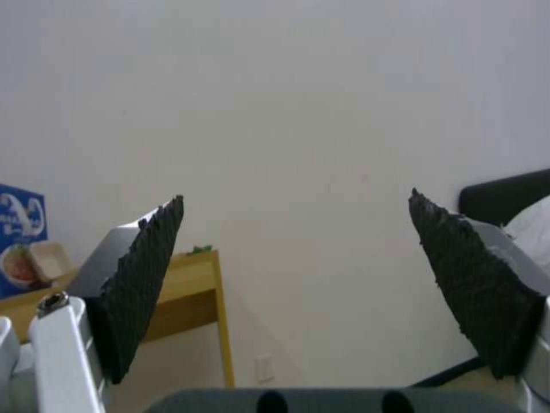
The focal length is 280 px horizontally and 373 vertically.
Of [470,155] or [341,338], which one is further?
[470,155]

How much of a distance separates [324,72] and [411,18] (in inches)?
30.17

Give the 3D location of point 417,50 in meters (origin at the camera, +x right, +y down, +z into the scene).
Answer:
(0.974, -0.812, 1.918)

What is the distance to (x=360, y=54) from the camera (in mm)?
1805

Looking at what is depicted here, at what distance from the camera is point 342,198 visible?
1656 mm

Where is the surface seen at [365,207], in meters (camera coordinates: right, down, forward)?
(0.536, 0.002, 1.681)

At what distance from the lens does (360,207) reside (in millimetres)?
1675

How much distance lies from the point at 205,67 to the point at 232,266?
843 millimetres

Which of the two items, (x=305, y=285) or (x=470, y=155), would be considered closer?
(x=305, y=285)

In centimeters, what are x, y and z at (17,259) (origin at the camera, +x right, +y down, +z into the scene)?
(-91.6, 13.7, 97.7)

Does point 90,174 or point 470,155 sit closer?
point 90,174

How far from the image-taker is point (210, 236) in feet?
4.82

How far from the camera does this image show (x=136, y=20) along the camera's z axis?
4.882 feet

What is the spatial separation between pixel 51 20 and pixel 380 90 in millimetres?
1867

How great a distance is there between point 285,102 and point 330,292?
0.86 metres

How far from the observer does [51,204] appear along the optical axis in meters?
1.33

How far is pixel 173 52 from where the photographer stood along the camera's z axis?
1.52 metres

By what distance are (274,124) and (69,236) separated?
1.13 meters

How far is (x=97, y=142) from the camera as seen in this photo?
1.40 m

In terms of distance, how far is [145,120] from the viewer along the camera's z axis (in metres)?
1.46

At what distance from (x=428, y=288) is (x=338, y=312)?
61.0cm
